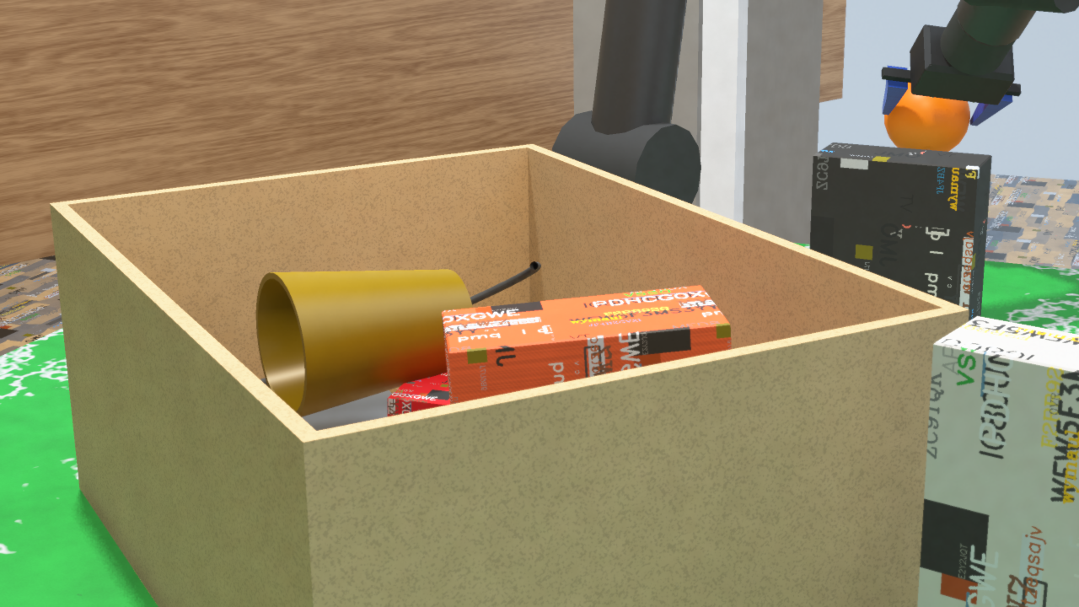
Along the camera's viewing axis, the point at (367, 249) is 100 centimeters out.
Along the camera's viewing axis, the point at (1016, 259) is 417 centimeters out.
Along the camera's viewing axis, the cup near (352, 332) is 80 centimeters out.
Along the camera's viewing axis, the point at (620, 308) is 75 centimeters out.
